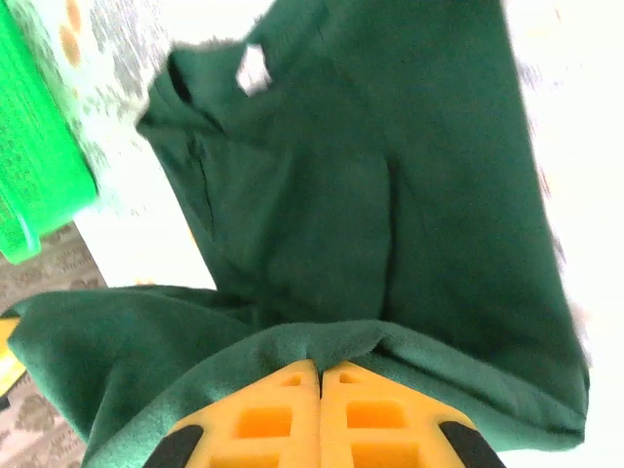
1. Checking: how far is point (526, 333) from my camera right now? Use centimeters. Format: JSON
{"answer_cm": 18.8}
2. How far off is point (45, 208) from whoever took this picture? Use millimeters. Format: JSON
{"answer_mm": 432}
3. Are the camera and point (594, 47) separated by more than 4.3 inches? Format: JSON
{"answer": true}
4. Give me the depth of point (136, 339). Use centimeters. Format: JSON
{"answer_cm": 19.7}
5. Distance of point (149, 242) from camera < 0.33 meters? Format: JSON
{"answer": false}
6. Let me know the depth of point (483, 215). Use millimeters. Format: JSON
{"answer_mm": 184}
